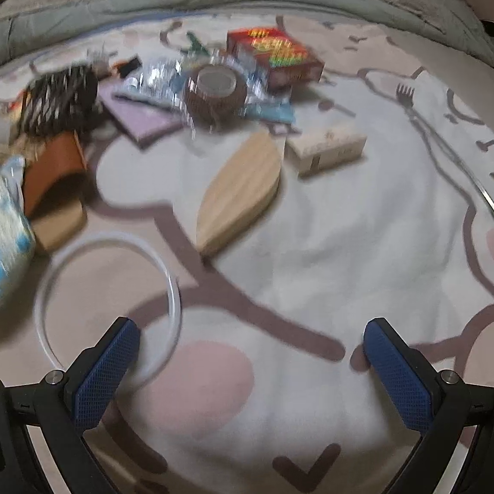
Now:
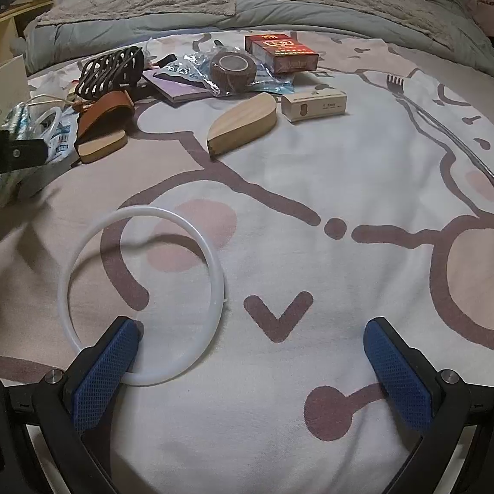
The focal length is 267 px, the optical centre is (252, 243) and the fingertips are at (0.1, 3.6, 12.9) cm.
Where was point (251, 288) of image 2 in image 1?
[277, 449]
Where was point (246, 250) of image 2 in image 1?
[267, 411]
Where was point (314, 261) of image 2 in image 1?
[341, 411]
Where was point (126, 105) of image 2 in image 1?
[78, 170]
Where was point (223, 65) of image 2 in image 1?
[203, 86]
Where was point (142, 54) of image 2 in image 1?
[93, 72]
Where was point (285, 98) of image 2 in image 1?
[292, 145]
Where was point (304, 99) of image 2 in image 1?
[317, 150]
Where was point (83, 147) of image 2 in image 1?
[35, 230]
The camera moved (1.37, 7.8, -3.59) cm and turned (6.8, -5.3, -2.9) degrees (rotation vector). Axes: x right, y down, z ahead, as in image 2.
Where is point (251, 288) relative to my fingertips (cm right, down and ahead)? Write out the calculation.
In image 1: (277, 449)
Lens distortion: too large to triangulate
Estimated depth ≈ 11.1 cm
Right of the camera = (x − centre x) × depth ÷ focal length = (251 − 252) × 11.1 ÷ 267 = 0.0 cm
Down from the camera = (y − centre y) × depth ÷ focal length = (288 − 243) × 11.1 ÷ 267 = 1.9 cm
From the fingertips = (right, down, depth) − fingertips = (0.0, 1.9, 11.1) − (0.1, 3.6, 12.9) = (-0.1, -1.7, -1.8) cm
If I closed now, would that point be between the fingertips? no
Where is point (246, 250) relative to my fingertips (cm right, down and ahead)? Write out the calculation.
In image 1: (267, 411)
Lens distortion: too large to triangulate
Estimated depth ≈ 12.3 cm
Right of the camera = (x − centre x) × depth ÷ focal length = (246 − 252) × 12.3 ÷ 267 = -0.3 cm
Down from the camera = (y − centre y) × depth ÷ focal length = (250 − 243) × 12.3 ÷ 267 = 0.3 cm
From the fingertips = (right, down, depth) − fingertips = (-0.3, 0.3, 12.3) − (0.1, 3.6, 12.9) = (-0.4, -3.3, -0.6) cm
If I closed now, would that point be between the fingertips? no
